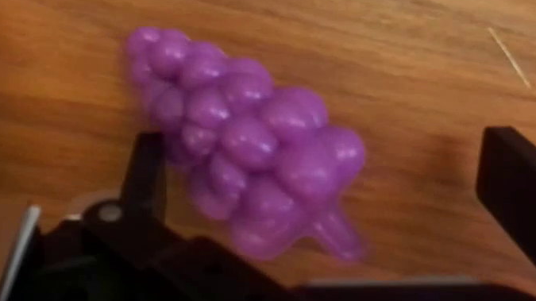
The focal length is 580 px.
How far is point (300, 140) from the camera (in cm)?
15.7
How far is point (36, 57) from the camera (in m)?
0.186
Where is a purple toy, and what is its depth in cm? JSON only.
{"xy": [268, 161], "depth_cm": 15.7}
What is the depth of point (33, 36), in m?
0.185
